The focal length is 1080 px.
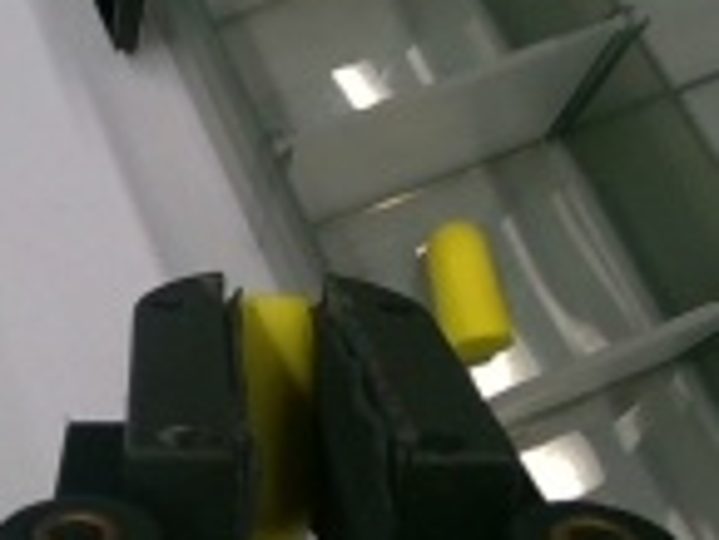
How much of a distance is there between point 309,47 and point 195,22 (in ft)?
0.158

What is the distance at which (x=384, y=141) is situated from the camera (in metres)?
0.181

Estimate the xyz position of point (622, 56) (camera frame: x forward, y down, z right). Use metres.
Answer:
(0.189, -0.035, 0.042)

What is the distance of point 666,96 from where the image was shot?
0.181 meters

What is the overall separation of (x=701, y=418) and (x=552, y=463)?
0.093 feet

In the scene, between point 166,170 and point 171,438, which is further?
point 166,170

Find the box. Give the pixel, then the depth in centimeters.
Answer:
(652, 136), 18.9 centimeters

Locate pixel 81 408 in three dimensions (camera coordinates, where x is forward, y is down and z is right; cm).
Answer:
(18.8, 2.5, -5.0)

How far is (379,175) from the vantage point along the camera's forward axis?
0.197 m

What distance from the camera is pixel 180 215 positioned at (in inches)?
8.01

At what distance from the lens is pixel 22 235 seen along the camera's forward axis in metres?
0.197

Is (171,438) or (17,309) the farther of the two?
(17,309)

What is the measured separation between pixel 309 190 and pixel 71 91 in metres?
0.058

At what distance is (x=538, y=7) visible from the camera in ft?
0.681

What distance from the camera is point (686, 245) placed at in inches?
7.59

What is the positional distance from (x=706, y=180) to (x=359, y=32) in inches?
3.00

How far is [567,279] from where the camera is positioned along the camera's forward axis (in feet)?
0.689
